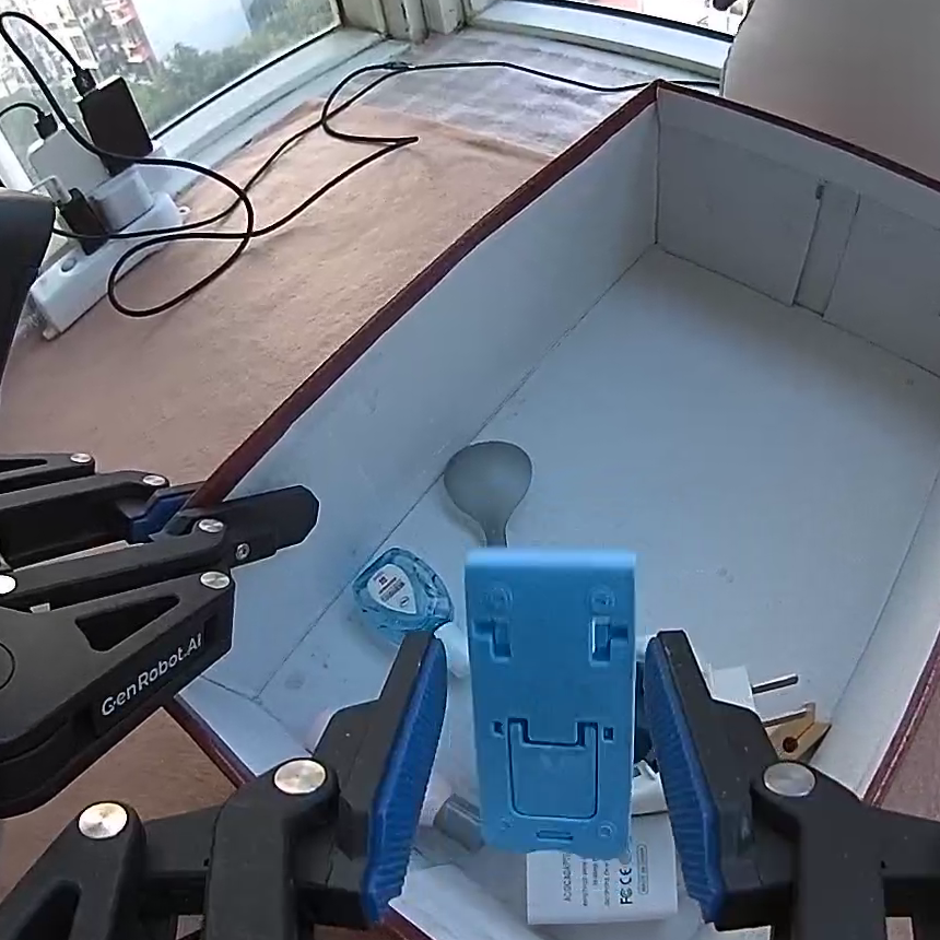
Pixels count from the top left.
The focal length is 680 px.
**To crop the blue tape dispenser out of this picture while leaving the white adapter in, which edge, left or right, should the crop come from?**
left

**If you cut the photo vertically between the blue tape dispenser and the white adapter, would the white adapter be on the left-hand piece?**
no

